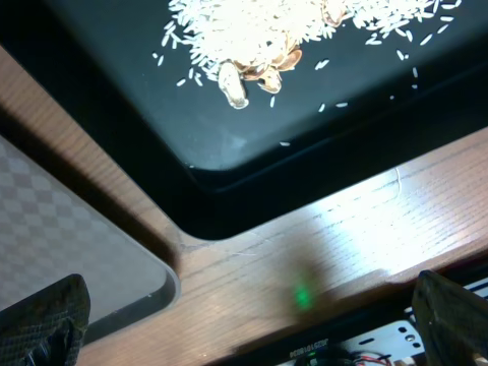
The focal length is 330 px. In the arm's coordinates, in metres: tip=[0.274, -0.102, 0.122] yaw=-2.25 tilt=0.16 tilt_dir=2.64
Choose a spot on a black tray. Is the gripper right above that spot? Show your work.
Black tray: at (196, 148)
Where the gripper would land: (239, 120)
Gap right in the image ≈ -0.028 m
Gap up in the image ≈ -0.021 m
Image right, in the arm's axes = (cos(yaw), sin(yaw)) = (cos(-2.25), sin(-2.25)) = (-0.628, -0.778)
Image up, in the arm's axes = (-sin(yaw), cos(yaw)) = (0.778, -0.628)
Move = gap right · image right + gap up · image up = -0.028 · (-0.628, -0.778) + (-0.021) · (0.778, -0.628) = (0.001, 0.035) m
New position = tip + move = (0.274, -0.102) + (0.001, 0.035) = (0.275, -0.067) m
Distance to move = √(0.001² + 0.035²) = 0.035 m
Lined up (within 0.02 m)? 0.035 ≥ 0.02, so no
